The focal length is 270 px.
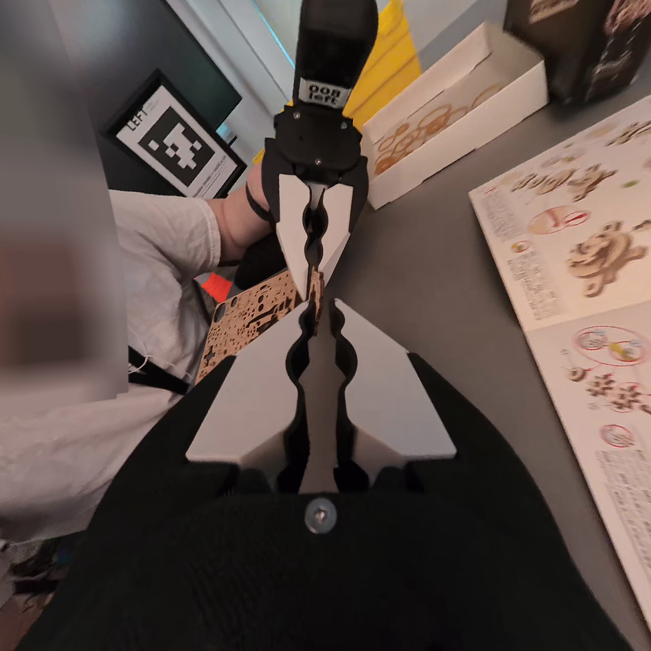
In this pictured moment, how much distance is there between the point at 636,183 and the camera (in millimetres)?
139

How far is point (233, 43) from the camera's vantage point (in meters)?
2.079

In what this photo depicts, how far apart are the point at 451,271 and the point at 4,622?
3.624ft

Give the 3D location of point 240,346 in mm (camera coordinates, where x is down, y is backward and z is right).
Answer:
(25, -322, -101)

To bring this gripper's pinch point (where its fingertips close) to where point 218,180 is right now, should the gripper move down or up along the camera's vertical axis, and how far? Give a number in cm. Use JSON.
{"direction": "up", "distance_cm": 46.3}

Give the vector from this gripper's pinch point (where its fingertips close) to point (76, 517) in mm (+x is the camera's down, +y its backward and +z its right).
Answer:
(241, -170, -293)

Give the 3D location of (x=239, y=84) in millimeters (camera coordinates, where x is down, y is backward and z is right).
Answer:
(-1936, -2195, -691)

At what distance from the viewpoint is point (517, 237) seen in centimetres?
16.6

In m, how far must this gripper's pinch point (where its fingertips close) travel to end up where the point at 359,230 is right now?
0.202

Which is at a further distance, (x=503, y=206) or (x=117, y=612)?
(x=503, y=206)

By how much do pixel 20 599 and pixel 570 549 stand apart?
2235 millimetres

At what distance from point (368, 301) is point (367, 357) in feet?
0.522

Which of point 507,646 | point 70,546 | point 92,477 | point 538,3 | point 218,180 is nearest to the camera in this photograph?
point 507,646

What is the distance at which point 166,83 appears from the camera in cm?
76.2

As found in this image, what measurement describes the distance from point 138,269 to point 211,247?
0.122 m

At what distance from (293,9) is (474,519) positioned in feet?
10.282

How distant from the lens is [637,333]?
0.120 m

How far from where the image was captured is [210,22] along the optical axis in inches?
77.19

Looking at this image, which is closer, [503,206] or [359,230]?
[503,206]

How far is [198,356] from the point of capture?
1.429ft

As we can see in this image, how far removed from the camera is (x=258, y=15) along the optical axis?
2.036m

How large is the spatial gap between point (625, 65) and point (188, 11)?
2946 millimetres

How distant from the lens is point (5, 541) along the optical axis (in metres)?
0.266

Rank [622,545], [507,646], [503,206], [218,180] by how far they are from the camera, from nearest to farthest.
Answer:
[507,646] → [622,545] → [503,206] → [218,180]

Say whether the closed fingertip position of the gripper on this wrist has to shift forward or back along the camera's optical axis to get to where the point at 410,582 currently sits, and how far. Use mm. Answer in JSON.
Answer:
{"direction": "back", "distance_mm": 111}

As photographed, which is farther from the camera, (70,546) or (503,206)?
(70,546)

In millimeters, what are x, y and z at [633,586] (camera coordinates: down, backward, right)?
(86, -90, 101)
